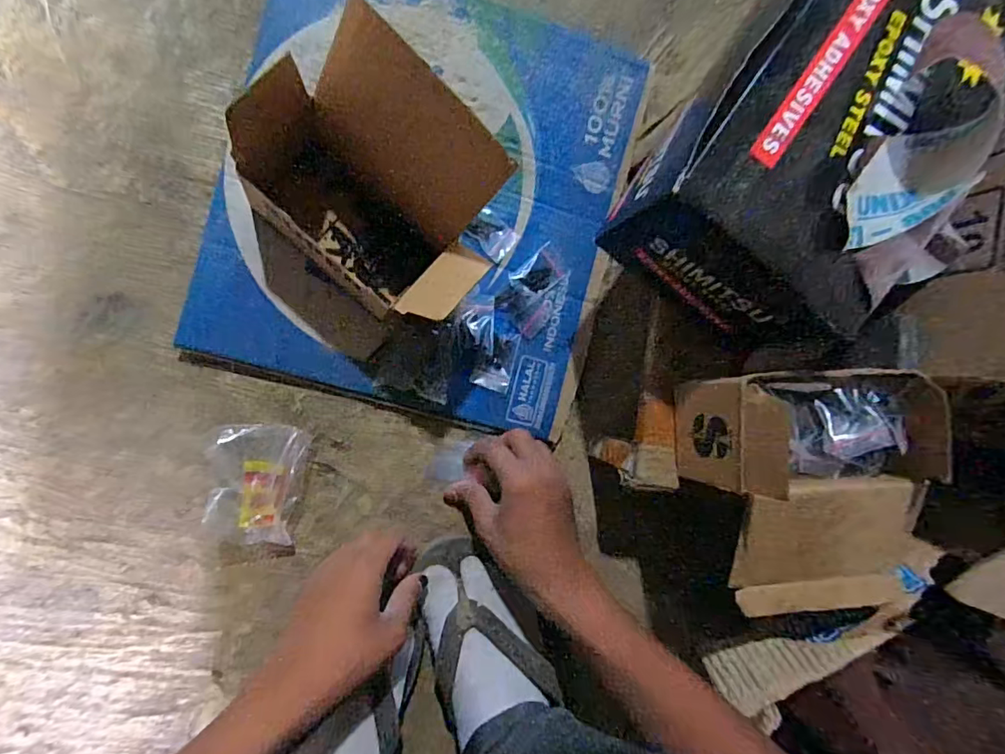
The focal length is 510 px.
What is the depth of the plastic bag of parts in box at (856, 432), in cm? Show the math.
Endpoints: (792, 432), (905, 432)
True span ~ 7.4 cm
Apparent span = 905 - 792 = 113 px
Depth = focal length * true span / apparent span = 510 * 7.4 / 113 = 33.4 cm
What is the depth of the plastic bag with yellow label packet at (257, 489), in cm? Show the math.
Endpoints: (257, 423), (257, 553)
True span ~ 10.3 cm
Apparent span = 553 - 423 = 130 px
Depth = focal length * true span / apparent span = 510 * 10.3 / 130 = 40.4 cm
